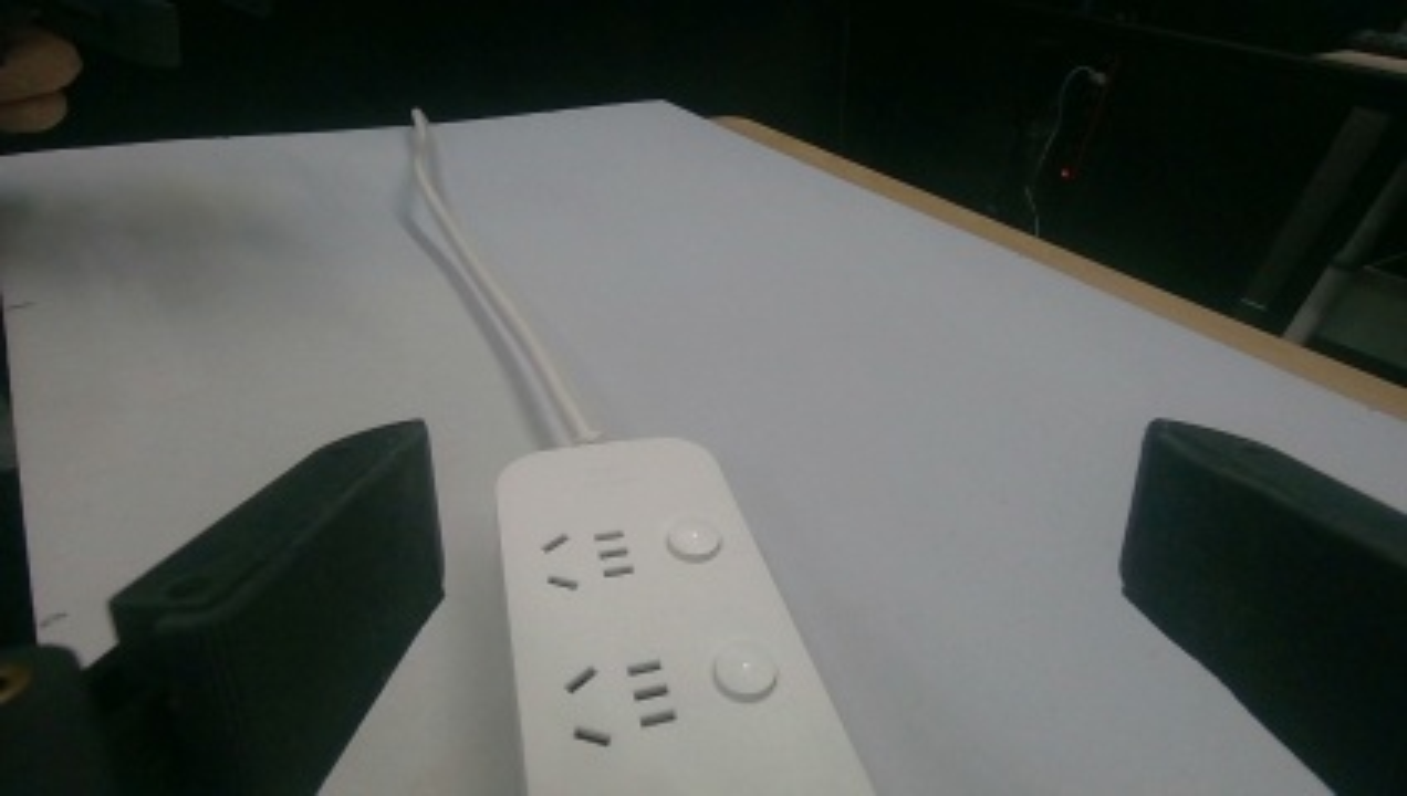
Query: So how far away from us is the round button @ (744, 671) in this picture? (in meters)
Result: Around 0.166 m.
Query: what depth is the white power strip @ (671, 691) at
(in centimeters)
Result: The white power strip @ (671, 691) sits about 16.1 cm away.
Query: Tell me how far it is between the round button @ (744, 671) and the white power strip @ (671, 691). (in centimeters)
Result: About 1.7 cm, straight-line.
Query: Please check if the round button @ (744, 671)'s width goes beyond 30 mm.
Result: No.
